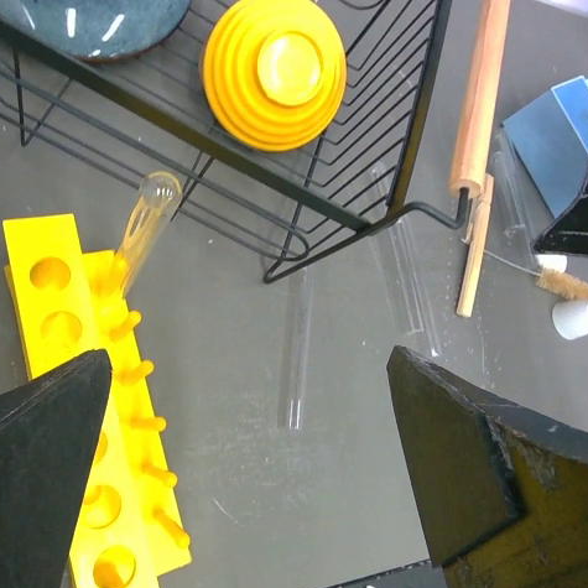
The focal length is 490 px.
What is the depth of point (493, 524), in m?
0.085
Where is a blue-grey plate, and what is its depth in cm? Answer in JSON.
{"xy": [93, 30], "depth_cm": 37.5}
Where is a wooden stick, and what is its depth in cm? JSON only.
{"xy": [469, 161], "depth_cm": 26.7}
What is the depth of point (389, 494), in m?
0.415
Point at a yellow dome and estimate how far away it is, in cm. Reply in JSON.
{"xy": [275, 71], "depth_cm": 36.9}
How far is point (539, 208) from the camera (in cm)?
59.8
